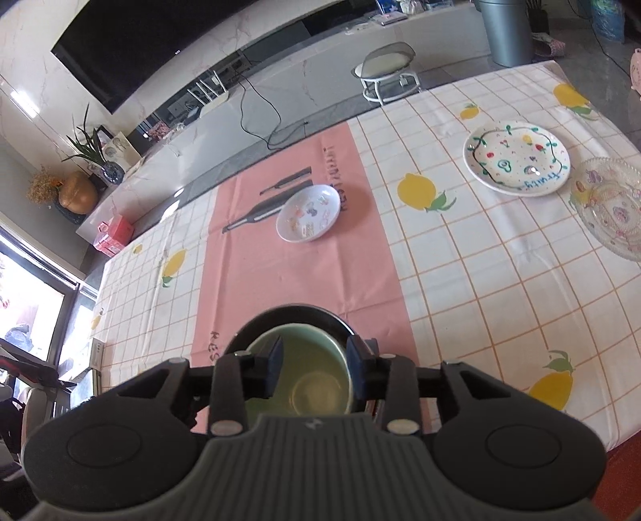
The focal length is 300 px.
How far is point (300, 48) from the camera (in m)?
1.284
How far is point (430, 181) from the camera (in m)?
0.343
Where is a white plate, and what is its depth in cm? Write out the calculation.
Position in the image: (312, 210)
Opposite edges: (279, 235), (338, 193)
Size in pixels = √((338 - 279)² + (235 - 193)²) = 72 px
Real size ≈ 9.6 cm
Depth = focal length · real size / size in pixels = 300 · 9.6 / 72 = 40.0 cm
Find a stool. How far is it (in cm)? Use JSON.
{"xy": [388, 62], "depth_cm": 95.9}
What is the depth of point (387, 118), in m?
0.450
